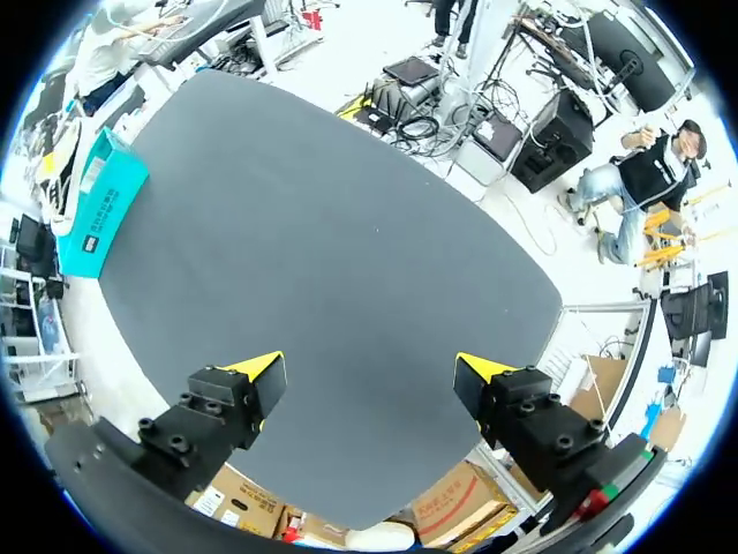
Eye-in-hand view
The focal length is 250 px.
<question>If you stretched a string from point [531, 209] straight to point [421, 308], how long would it be (centimeters)?</question>
<answer>Estimated: 132.8 centimetres.</answer>
<question>What's the z-distance of point [450, 171] from the camera (centimeters)?</question>
<answer>111.1 centimetres, roughly.</answer>
<question>Okay, point [531, 209] versus point [208, 109]: which one's closer to the camera?</question>
<answer>Point [208, 109], I think.</answer>
<question>quick q: point [341, 386] farther from cam than point [279, 98]? Reply YES or NO.</question>
<answer>NO</answer>
